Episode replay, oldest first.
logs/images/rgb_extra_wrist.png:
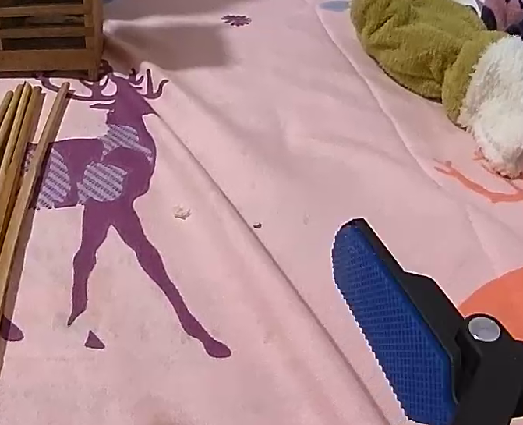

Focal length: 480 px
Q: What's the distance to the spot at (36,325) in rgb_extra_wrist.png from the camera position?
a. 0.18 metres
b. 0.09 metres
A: a
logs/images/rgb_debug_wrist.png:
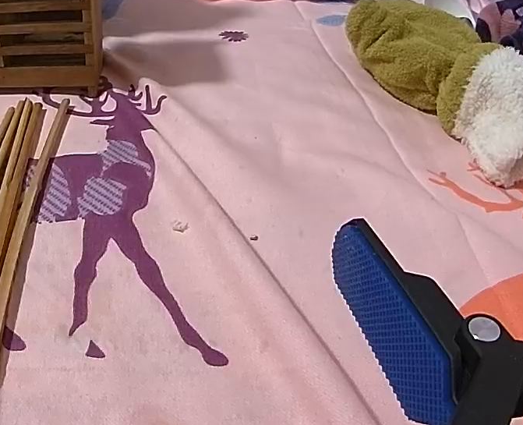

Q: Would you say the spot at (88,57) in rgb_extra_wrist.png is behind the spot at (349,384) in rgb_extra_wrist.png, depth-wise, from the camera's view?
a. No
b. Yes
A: b
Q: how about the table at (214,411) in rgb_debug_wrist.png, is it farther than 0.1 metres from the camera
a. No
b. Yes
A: b
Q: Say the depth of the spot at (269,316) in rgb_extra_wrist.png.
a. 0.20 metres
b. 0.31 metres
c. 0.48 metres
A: a
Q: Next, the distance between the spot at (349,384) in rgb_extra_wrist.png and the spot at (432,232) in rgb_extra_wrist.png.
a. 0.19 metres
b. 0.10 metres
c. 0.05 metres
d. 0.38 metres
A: b
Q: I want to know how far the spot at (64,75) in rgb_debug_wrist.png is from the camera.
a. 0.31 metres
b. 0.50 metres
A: a
